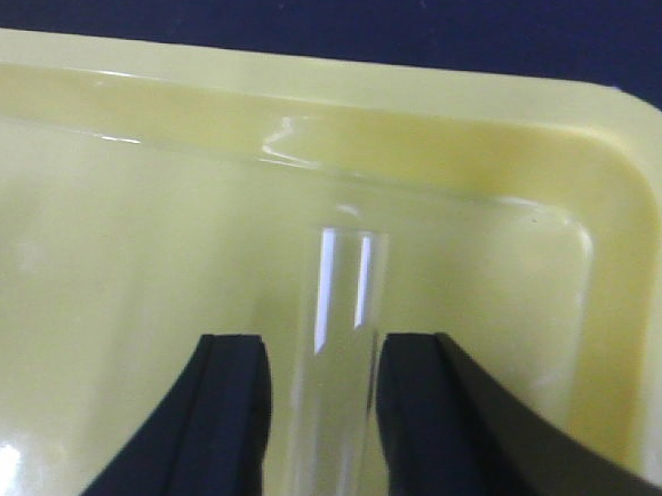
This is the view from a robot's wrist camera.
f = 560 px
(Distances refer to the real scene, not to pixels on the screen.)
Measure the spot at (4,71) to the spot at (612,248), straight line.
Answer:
8.4 inches
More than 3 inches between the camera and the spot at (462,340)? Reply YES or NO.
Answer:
YES
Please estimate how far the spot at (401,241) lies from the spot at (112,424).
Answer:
4.4 inches
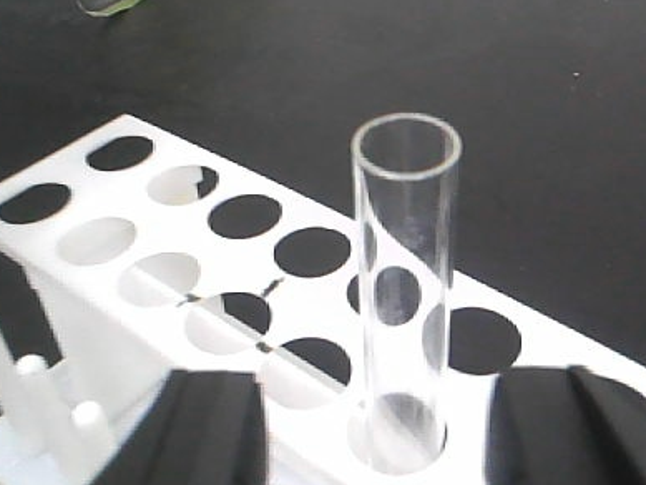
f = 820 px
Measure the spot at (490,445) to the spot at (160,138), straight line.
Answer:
8.5 inches
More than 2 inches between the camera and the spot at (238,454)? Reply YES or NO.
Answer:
YES
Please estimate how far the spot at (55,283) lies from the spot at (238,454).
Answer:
6.6 inches
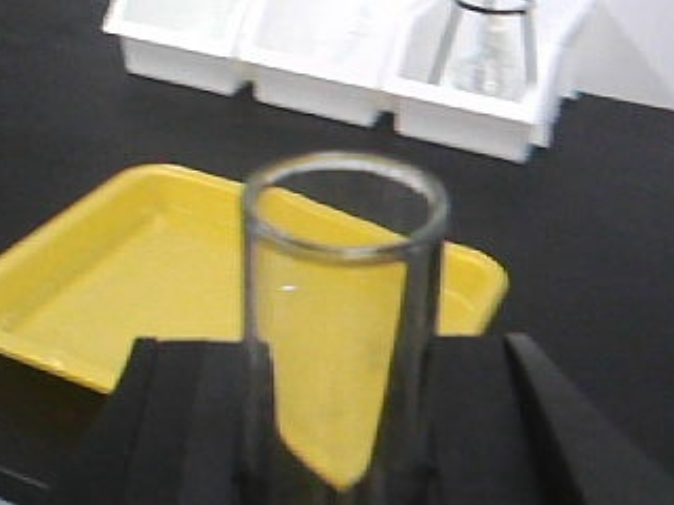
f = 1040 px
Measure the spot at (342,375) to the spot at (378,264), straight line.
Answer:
0.6 inches
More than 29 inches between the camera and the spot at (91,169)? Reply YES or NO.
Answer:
YES
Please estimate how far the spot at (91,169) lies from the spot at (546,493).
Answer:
34.7 inches
